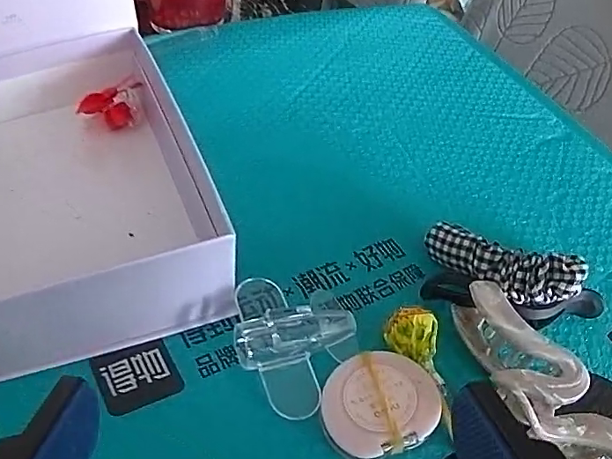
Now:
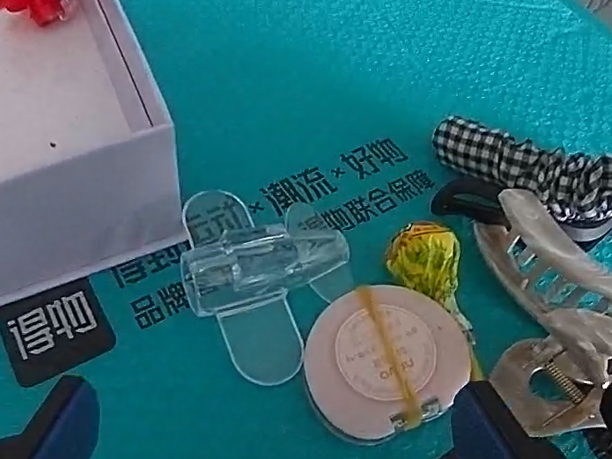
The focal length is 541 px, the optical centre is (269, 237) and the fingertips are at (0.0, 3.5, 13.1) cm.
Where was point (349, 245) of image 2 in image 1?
[356, 321]
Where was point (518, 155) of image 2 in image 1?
[487, 254]
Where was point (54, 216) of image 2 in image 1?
[145, 294]
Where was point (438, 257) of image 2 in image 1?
[420, 332]
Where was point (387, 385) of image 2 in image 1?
[379, 421]
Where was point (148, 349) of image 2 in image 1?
[207, 392]
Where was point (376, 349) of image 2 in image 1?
[372, 396]
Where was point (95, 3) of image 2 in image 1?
[161, 116]
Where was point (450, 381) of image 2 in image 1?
[425, 420]
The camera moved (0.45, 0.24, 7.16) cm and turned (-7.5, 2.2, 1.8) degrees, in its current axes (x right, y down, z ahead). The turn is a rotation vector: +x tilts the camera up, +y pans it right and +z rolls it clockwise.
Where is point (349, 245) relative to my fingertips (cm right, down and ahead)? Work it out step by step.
In image 1: (356, 321)
Lens distortion: too large to triangulate
Estimated depth ≈ 20.4 cm
Right of the camera = (x - centre x) * depth / focal length = (349 - 269) * 20.4 / 541 = 3.0 cm
Down from the camera = (y - centre y) * depth / focal length = (245 - 237) * 20.4 / 541 = 0.3 cm
From the fingertips = (right, down, depth) - fingertips = (3.0, 0.3, 20.4) - (0.0, 3.5, 13.1) = (3.0, -3.2, 7.3) cm
Would the fingertips close on that exact spot? no
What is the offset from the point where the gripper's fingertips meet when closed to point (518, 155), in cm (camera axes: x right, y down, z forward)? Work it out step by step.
In image 1: (487, 254)
Lens distortion: too large to triangulate
Estimated depth ≈ 19.2 cm
Right of the camera ≈ 9.6 cm
Down from the camera ≈ -3.2 cm
From the fingertips = (right, down, depth) - fingertips = (9.6, -3.2, 19.2) - (0.0, 3.5, 13.1) = (9.6, -6.7, 6.1) cm
Would the fingertips close on that exact spot? no
